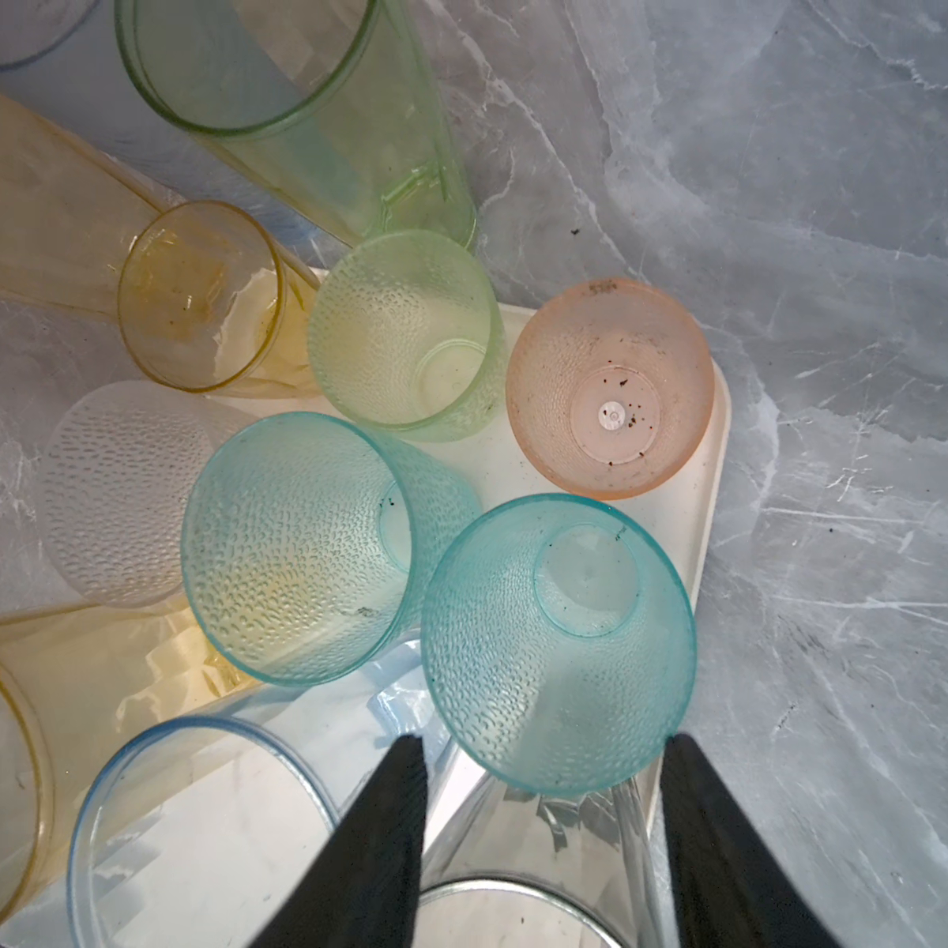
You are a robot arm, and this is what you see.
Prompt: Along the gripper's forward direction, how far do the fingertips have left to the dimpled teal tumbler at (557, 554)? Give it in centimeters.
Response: 6.3

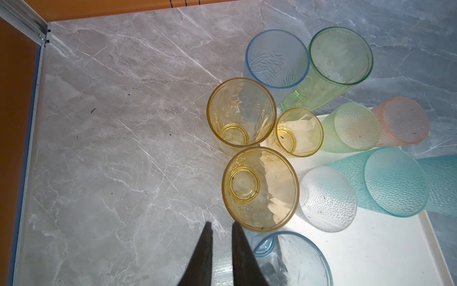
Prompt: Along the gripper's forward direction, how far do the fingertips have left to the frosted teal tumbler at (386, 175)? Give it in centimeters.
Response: 9.5

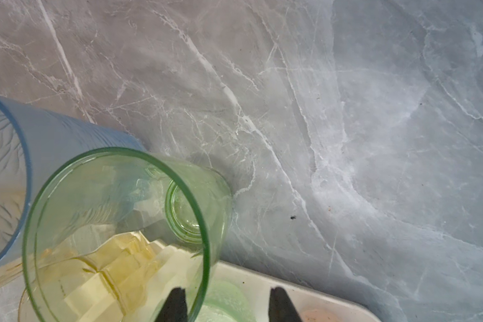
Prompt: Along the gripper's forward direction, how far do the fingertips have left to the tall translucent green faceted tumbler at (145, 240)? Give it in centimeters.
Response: 12.8

